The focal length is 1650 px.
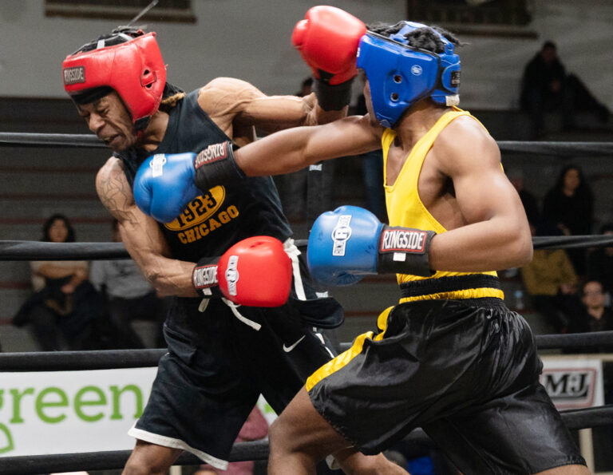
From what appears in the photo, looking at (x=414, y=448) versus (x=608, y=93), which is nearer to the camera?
(x=414, y=448)

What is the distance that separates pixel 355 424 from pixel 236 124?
3.79 ft

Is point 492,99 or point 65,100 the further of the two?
point 492,99

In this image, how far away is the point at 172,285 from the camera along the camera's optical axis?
161 inches

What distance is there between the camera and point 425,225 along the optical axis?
11.1 ft

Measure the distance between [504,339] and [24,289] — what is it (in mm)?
6187

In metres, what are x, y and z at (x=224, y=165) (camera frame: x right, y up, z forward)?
(-0.18, 0.16, 3.69)

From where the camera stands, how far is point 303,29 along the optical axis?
3699 mm

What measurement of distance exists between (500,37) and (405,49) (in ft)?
38.2

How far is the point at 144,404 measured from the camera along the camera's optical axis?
549cm

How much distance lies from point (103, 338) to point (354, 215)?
439 centimetres

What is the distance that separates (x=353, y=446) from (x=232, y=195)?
2.66ft

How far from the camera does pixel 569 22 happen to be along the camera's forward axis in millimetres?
15344

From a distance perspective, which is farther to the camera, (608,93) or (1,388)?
(608,93)

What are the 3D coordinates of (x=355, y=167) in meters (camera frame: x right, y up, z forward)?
(0.35, 0.50, 11.69)

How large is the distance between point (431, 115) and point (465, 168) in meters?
0.31

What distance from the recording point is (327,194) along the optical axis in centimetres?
496

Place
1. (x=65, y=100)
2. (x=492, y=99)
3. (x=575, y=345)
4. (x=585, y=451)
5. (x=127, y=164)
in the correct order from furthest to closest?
1. (x=492, y=99)
2. (x=65, y=100)
3. (x=585, y=451)
4. (x=575, y=345)
5. (x=127, y=164)

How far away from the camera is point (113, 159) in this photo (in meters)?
4.35

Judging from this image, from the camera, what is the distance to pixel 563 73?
13.2 metres

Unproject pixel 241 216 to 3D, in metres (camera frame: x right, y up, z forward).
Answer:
(-0.17, 0.05, 4.20)

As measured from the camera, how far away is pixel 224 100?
13.7 ft

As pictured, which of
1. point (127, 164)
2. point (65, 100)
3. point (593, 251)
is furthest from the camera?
point (65, 100)
